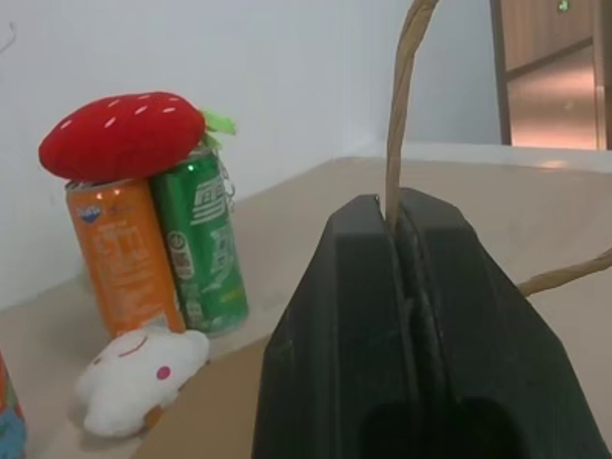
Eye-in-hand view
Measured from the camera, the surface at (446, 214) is 3.2 inches away.
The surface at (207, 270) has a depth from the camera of 18.1 inches.
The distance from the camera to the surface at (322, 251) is 3.0 inches.
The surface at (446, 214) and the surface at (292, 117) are 30.5 inches apart.
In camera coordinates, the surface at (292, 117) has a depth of 33.0 inches.
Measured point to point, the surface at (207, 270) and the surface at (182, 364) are 3.4 inches apart.
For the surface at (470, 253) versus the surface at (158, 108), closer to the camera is the surface at (470, 253).
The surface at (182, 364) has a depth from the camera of 15.5 inches.
